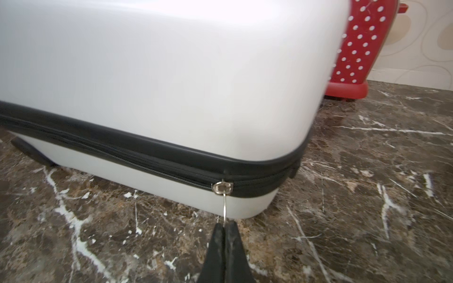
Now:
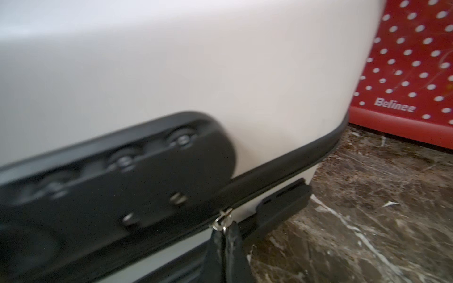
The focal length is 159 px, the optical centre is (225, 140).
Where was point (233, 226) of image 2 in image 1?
on the gripper
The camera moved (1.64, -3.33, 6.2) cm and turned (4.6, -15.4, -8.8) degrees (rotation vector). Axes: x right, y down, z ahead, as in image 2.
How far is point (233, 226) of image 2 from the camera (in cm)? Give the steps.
Same point in image 1: it moves with the camera, so can't triangulate
Estimated depth ~ 8.7 cm
